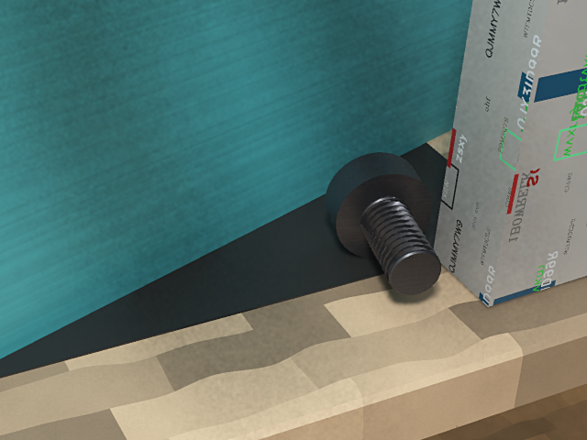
In the comparison between pixel [149, 69] and pixel [367, 104], the closer to the camera is pixel [149, 69].
In the comparison between pixel [446, 137] and pixel [120, 226], the closer to the camera is pixel [120, 226].
The camera is separated from the bolt @ [385, 218] by 40 centimeters.
A straight line from the bolt @ [385, 218] to pixel [149, 69] would be 10 centimeters long.
Pixel [526, 115] has a depth from the camera of 36 centimeters.
Judging by eye, pixel [496, 180] is 38 centimeters from the camera.
